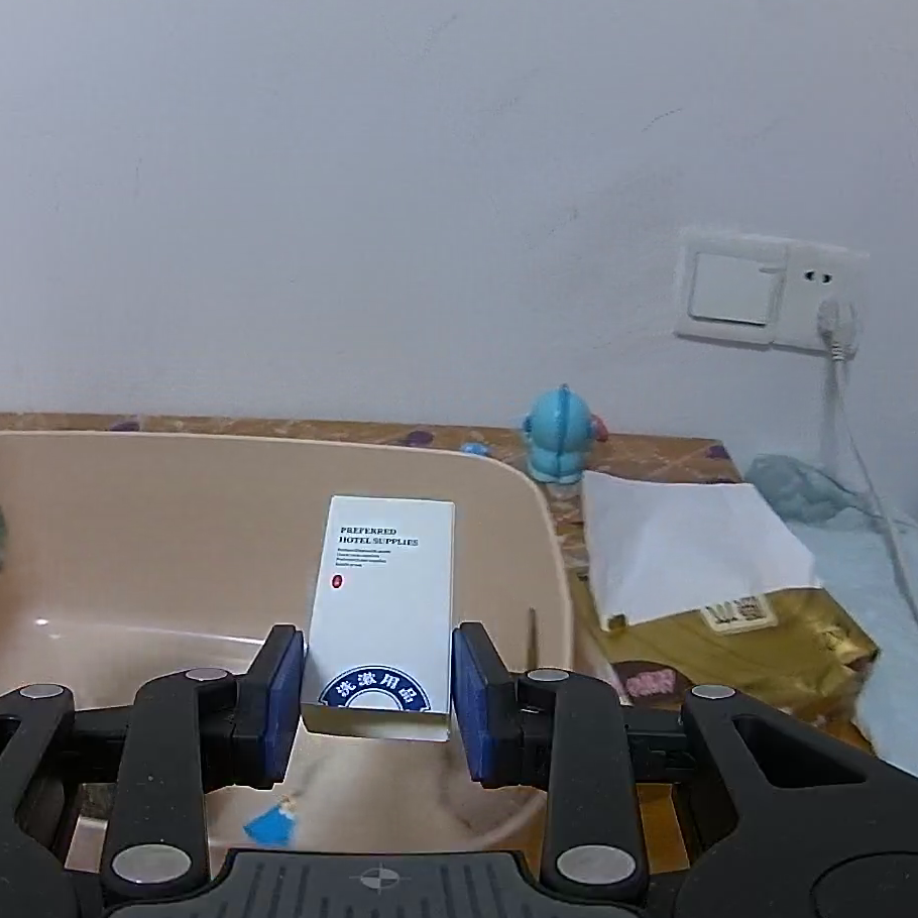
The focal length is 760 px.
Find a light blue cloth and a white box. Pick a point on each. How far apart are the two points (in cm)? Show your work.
Light blue cloth: pixel (909, 714), depth ≈ 30.7 cm
White box: pixel (382, 596), depth ≈ 14.3 cm
Offset across the image ≈ 29.6 cm
Depth offset = 30.7 - 14.3 = 16.4 cm
Total distance = √(offset across the image² + depth offset²) = √(29.6² + 16.4²) = 33.8 cm
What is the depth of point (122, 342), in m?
0.617
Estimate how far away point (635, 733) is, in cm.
8.6
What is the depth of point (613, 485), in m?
0.338
